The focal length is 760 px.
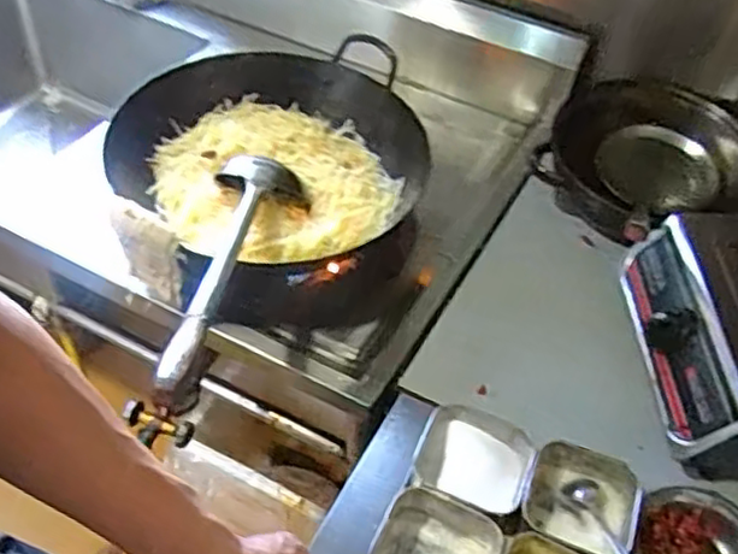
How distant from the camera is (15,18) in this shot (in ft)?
5.47

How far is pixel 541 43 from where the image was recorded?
117.0 cm

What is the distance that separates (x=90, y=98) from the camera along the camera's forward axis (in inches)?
67.14

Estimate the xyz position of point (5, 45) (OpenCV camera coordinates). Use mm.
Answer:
(-783, -484, 1692)

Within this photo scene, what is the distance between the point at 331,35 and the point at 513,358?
0.70 meters

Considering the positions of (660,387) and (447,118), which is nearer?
(660,387)

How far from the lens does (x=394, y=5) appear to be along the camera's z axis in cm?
127.2

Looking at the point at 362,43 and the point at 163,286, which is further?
the point at 362,43

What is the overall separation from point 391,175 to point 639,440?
0.50 m

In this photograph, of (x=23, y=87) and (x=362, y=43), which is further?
(x=23, y=87)

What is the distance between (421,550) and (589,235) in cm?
51.0

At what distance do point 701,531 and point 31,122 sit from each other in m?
1.60

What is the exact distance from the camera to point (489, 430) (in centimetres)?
77.4

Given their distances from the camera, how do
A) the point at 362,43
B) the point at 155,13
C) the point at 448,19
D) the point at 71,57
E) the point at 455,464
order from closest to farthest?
the point at 455,464 → the point at 362,43 → the point at 448,19 → the point at 155,13 → the point at 71,57

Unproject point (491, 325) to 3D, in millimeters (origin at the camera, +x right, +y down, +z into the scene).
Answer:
(153, 67, 959)

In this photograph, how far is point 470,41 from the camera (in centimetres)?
122.5

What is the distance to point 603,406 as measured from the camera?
33.00 inches

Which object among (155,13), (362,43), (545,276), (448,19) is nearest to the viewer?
(545,276)

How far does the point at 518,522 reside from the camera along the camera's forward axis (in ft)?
2.26

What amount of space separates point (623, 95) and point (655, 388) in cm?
47.6

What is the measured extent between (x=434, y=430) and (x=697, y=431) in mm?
263

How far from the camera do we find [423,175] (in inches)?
42.67

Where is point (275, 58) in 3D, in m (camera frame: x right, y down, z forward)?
(-0.135, -0.298, 1.129)
